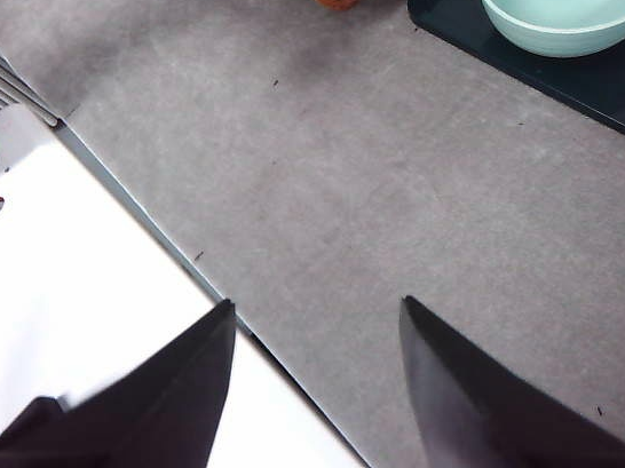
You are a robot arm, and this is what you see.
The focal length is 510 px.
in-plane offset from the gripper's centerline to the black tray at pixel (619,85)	200 mm to the right, 14 mm up
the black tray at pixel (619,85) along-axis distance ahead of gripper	239 mm
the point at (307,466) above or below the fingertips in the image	below
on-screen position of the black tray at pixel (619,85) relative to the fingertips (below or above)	above
